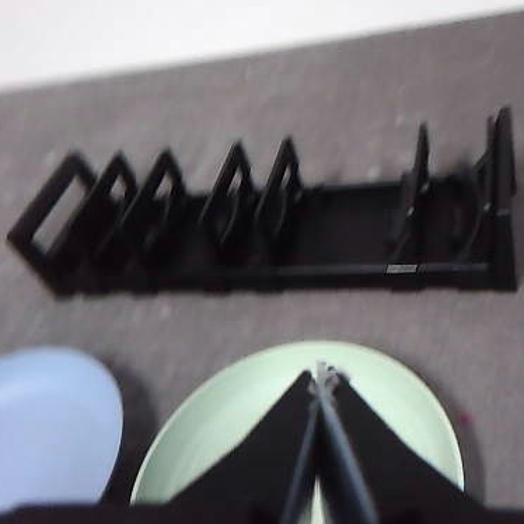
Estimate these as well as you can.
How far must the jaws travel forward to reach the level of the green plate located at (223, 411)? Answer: ~25.3 cm.
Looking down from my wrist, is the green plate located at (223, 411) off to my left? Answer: Yep.
